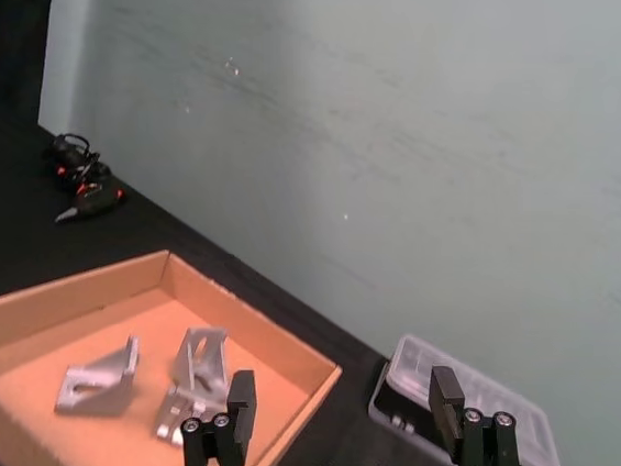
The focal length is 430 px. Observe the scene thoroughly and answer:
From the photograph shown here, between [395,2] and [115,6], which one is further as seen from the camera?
[115,6]

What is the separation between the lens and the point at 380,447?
0.357 m

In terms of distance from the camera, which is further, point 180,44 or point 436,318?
point 180,44

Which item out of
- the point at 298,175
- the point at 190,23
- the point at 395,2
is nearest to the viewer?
the point at 395,2

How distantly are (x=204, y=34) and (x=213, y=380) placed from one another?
0.736 meters

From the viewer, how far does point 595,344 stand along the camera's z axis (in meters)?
0.620

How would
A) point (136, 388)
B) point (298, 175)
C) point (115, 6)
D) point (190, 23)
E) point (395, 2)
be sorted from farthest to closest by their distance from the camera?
point (115, 6) > point (190, 23) > point (298, 175) > point (395, 2) > point (136, 388)

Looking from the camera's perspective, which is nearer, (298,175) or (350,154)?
(350,154)

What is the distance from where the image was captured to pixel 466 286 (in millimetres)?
689

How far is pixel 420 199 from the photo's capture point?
70.3cm

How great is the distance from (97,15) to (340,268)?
2.576 ft

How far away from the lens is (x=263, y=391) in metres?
0.357

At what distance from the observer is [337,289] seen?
793 mm

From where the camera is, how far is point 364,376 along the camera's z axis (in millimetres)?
437

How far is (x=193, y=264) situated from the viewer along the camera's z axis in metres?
0.491

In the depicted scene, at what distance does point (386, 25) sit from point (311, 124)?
0.199 meters

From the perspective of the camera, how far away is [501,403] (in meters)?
0.398

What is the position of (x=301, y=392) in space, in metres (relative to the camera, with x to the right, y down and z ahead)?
(-0.008, 0.139, 0.375)

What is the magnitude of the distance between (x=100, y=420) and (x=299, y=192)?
1.879ft

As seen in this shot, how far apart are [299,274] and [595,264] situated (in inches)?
18.79

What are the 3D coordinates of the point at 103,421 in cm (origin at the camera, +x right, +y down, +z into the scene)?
(-13.2, 12.0, 27.2)

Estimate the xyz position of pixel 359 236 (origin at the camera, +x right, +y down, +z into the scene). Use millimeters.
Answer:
(86, 7, 758)

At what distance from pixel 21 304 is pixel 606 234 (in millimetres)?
680
